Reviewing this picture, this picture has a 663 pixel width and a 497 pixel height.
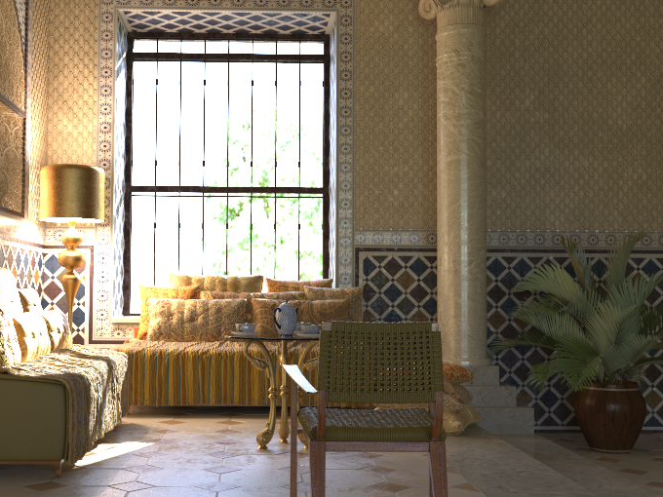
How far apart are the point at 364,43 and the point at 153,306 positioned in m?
4.29

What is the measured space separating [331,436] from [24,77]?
22.1 feet

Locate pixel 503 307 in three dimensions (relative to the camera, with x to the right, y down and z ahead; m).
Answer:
(2.17, 0.75, 11.12)

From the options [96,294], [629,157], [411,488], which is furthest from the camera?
[629,157]

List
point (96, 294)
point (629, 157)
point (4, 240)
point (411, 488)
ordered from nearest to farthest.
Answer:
point (411, 488) → point (4, 240) → point (96, 294) → point (629, 157)

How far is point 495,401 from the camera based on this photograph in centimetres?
989

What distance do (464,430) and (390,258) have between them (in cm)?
287

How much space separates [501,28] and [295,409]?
300 inches

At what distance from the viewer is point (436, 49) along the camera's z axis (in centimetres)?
1121

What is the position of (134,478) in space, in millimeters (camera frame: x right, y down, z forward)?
(-1429, 1670, 6159)

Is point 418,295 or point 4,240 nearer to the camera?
point 4,240

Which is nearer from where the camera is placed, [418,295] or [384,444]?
[384,444]

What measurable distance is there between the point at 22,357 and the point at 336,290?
4508 millimetres

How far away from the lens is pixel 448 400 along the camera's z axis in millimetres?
8463

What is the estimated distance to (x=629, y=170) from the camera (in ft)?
37.3

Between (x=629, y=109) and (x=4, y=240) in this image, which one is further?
(x=629, y=109)

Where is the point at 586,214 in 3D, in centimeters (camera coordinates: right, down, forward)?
(324, -43, 1128)

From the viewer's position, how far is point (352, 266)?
1096 cm

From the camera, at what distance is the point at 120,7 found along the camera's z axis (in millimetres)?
10864

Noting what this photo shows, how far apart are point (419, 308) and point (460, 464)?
416 cm

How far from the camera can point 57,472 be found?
6129mm

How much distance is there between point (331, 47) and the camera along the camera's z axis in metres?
11.8

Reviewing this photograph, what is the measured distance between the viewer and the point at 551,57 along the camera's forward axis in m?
11.3
